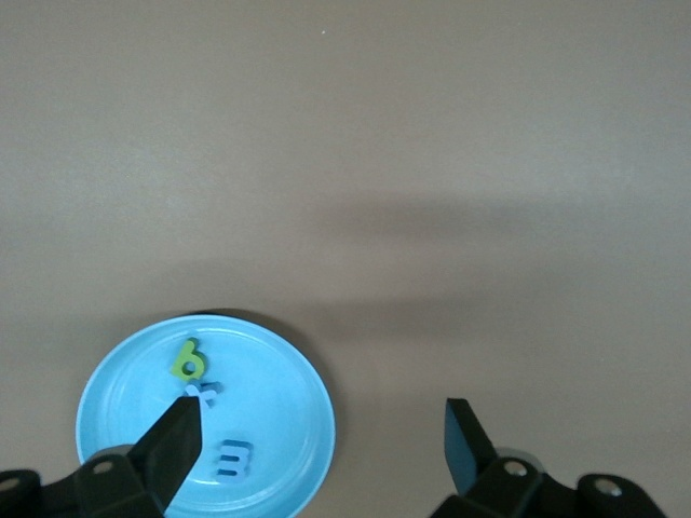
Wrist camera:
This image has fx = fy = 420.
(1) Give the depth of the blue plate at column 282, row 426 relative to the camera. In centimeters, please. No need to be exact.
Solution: 36 cm.
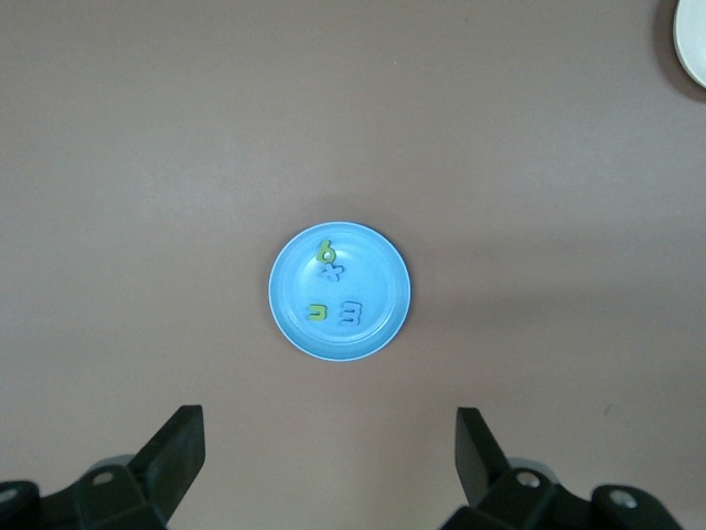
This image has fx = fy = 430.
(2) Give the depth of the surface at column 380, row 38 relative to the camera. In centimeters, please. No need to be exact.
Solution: 58 cm.
